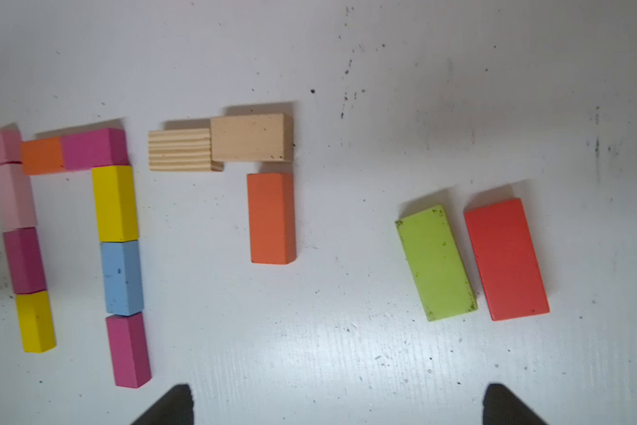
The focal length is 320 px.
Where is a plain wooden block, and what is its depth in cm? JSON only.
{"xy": [249, 137], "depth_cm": 22.2}
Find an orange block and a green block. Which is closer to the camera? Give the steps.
Orange block: at (271, 188), depth ~ 22.0 cm
Green block: at (425, 233), depth ~ 19.1 cm
Depths: 19.1 < 22.0
Answer: green block
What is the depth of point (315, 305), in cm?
23.3
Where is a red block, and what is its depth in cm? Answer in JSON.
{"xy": [497, 223], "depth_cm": 17.7}
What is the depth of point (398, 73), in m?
0.20
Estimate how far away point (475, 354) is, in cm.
20.3
